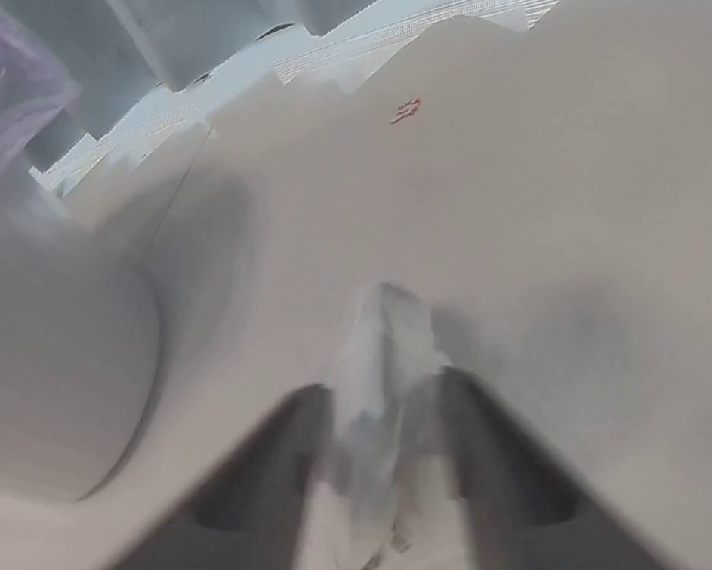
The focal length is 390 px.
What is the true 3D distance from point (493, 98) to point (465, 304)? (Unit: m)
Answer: It comes to 0.153 m.
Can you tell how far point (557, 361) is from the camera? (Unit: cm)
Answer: Depth: 14.0 cm.
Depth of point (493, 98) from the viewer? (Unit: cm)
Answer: It's roughly 23.4 cm from the lens.
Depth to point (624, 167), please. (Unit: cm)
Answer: About 16.0 cm from the camera.
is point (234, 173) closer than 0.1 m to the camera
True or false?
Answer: False
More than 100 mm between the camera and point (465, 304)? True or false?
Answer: True
